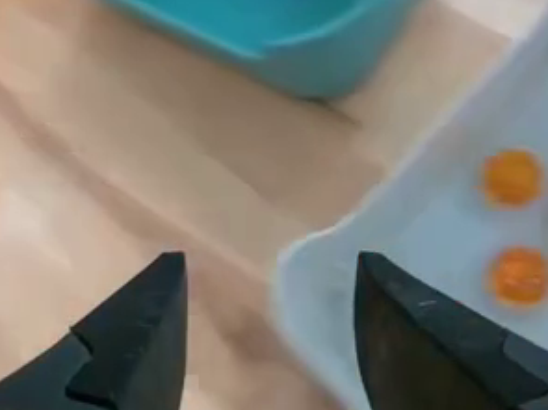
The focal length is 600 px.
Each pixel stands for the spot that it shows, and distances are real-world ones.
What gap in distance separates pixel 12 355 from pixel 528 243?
24.2 centimetres

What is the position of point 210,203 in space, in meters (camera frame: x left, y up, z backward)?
(0.031, 0.001, -0.293)

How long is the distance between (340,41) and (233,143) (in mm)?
89

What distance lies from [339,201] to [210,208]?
6.2 centimetres

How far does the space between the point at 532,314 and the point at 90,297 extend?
0.643 feet

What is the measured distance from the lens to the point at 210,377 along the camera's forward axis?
0.267 m

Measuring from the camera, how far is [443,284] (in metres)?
0.256

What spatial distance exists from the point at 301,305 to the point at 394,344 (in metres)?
0.117

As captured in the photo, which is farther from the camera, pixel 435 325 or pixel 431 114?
pixel 431 114

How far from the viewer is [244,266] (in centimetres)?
27.9

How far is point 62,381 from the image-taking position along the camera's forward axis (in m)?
0.060

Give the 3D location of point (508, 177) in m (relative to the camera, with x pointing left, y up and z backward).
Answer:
(-0.096, 0.012, -0.258)

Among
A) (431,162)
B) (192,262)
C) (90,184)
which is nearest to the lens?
(431,162)

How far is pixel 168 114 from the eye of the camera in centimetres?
31.3

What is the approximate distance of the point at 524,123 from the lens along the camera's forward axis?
0.266 metres

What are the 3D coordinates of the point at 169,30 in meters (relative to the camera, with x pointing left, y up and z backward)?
(0.053, 0.089, -0.301)

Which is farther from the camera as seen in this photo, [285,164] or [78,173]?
[78,173]

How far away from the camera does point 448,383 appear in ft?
0.244

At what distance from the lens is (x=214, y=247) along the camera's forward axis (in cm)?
28.5

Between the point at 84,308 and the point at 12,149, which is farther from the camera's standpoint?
the point at 12,149

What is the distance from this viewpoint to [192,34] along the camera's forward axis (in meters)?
0.271

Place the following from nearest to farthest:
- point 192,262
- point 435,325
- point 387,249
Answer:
point 435,325, point 387,249, point 192,262
